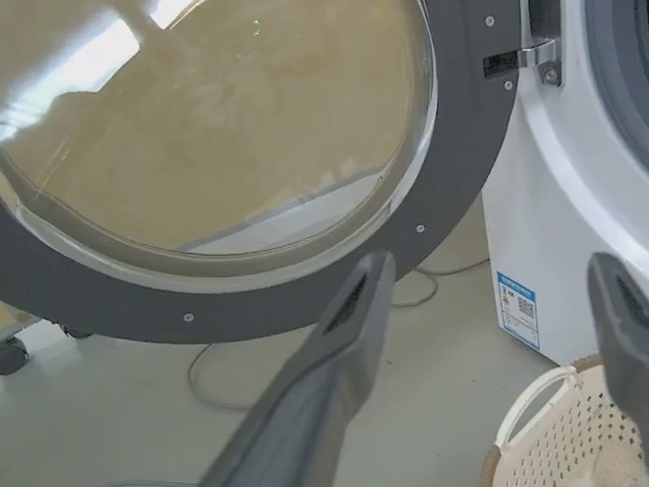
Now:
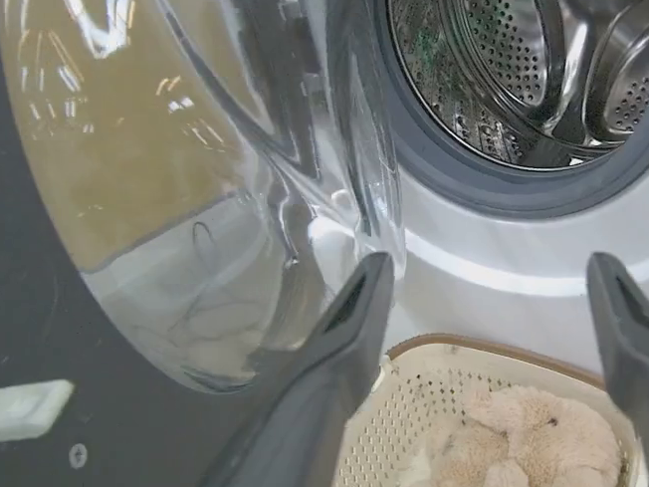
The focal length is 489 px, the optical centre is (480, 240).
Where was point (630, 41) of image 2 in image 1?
out of view
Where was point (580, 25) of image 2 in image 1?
out of view
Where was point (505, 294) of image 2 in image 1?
out of view
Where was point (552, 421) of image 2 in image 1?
out of view
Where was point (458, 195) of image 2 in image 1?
out of view
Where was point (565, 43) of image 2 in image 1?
out of view
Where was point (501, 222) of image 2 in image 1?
out of view
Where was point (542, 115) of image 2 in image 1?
out of view
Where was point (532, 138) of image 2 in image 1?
out of view
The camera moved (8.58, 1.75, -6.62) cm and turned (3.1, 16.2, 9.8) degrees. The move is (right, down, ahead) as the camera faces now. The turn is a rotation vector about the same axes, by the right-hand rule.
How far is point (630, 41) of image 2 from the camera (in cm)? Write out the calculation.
In image 1: out of view, so can't triangulate
Depth: about 70.7 cm
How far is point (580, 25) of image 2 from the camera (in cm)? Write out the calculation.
In image 1: out of view, so can't triangulate
Depth: about 72.8 cm
